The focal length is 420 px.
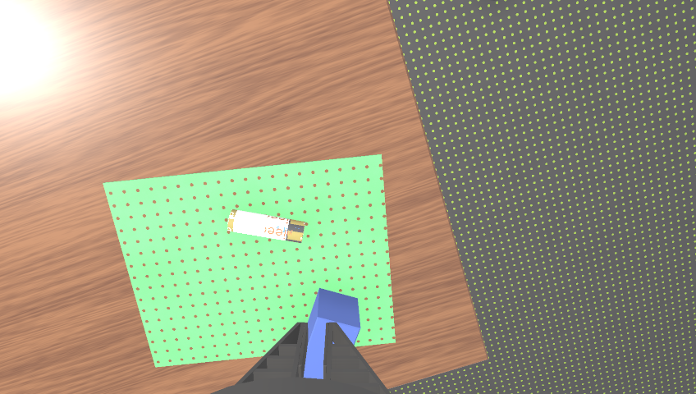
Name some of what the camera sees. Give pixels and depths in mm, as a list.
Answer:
- block [324,313]: 392 mm
- battery [266,226]: 390 mm

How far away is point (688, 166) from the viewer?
107.8 centimetres

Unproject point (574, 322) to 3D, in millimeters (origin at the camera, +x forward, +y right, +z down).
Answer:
(1209, 650, 362)

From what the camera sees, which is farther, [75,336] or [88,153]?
[75,336]

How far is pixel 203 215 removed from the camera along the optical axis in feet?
1.334

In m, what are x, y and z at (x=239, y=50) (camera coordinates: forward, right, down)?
(0.364, -0.094, -0.127)

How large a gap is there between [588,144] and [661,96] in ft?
0.655

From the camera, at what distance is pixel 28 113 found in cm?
37.5

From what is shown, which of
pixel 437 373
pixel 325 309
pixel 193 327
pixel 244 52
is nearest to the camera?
pixel 244 52

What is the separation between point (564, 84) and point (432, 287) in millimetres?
798

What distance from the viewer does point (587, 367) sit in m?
1.258

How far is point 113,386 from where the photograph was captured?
46.5cm

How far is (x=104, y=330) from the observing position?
44.3cm

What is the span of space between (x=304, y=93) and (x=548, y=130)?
85.4 cm

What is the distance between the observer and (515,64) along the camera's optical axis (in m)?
0.989

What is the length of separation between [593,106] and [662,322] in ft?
2.273

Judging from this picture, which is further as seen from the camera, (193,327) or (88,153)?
(193,327)

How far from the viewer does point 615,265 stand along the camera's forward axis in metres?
1.158
